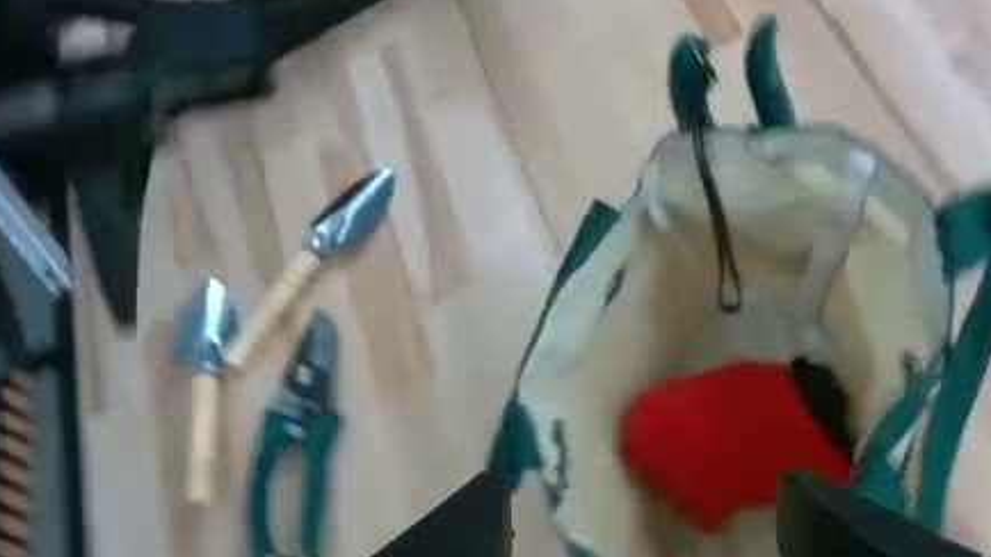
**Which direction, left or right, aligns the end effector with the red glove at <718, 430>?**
right

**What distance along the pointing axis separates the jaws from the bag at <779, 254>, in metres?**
0.253

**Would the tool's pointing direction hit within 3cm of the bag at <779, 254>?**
No

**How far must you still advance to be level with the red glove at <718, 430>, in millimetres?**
208

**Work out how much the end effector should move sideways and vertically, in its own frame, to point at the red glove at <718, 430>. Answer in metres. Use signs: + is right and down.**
[0.046, 0.080]

